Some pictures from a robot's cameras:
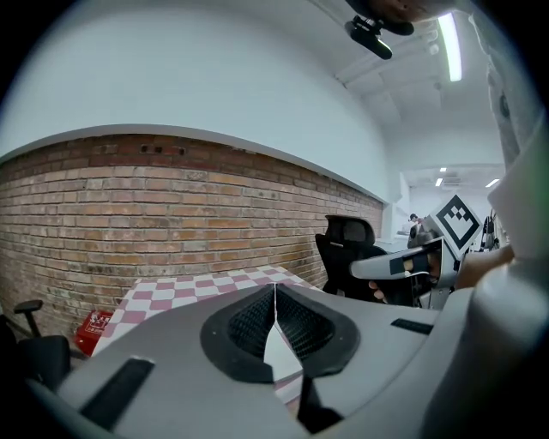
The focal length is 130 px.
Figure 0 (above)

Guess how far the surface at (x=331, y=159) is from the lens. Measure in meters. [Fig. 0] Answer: roughly 0.904 m
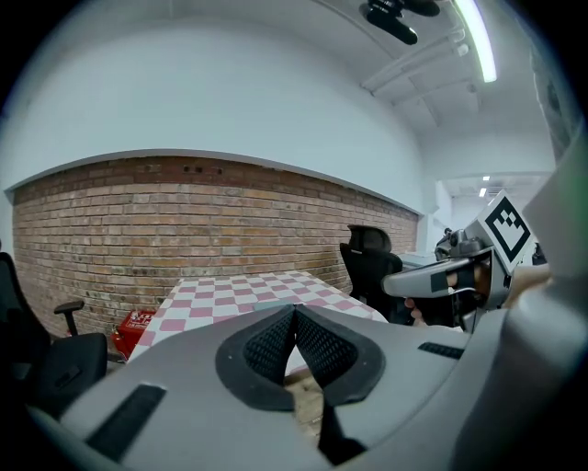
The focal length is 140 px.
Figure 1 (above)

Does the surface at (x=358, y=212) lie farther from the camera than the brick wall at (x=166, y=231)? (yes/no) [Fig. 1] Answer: yes
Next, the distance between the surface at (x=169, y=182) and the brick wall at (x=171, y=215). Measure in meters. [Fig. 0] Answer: roughly 0.159 m
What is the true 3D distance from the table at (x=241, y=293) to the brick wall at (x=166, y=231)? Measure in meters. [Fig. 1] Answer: roughly 0.542 m
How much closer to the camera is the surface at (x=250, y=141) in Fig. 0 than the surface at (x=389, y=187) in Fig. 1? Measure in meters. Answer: 0.715 m
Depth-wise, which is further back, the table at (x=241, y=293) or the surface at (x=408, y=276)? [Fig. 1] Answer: the table at (x=241, y=293)
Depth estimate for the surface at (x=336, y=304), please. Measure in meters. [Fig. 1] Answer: roughly 0.542 m
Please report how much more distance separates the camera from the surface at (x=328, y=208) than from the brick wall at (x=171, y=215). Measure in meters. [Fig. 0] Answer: roughly 0.593 m
